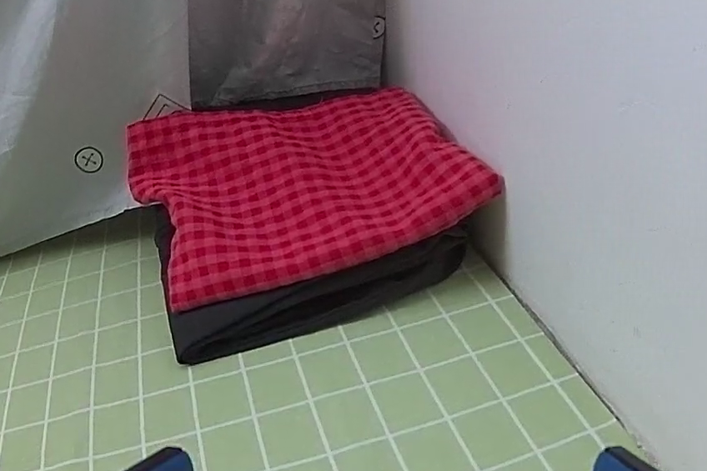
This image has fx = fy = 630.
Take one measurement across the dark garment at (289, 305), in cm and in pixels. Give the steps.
True span ≈ 23.0 cm
Edge pixels: (172, 338), (463, 257)
Span in the image = √((463 - 172)² + (338 - 257)²) = 302 px
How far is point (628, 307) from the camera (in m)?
0.337
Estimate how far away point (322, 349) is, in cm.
43.3
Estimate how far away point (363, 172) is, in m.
0.500
